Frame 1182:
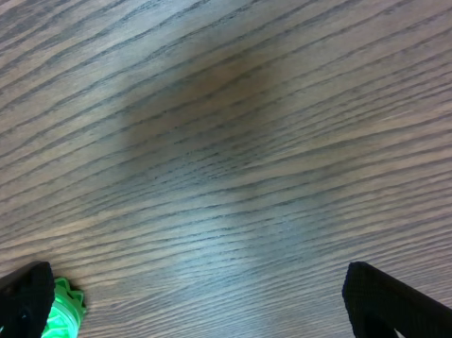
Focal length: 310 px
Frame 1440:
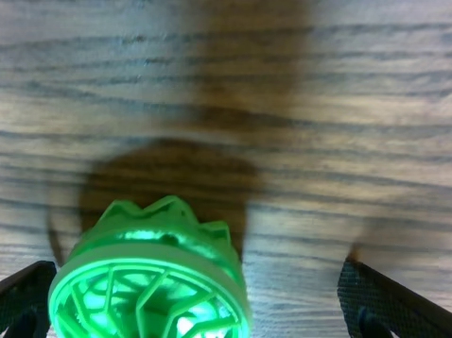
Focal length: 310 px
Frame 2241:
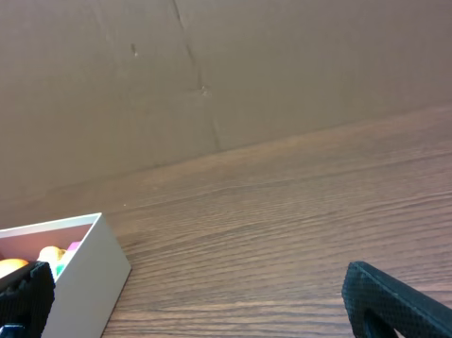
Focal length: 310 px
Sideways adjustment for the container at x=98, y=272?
Left 10.4 cm.
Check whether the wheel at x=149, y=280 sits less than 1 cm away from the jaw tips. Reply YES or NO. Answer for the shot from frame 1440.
NO.
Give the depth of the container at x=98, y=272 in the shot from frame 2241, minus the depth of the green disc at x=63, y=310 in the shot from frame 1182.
13.4 cm.
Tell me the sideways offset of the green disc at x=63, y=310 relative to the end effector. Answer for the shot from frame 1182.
Left 8.5 cm.
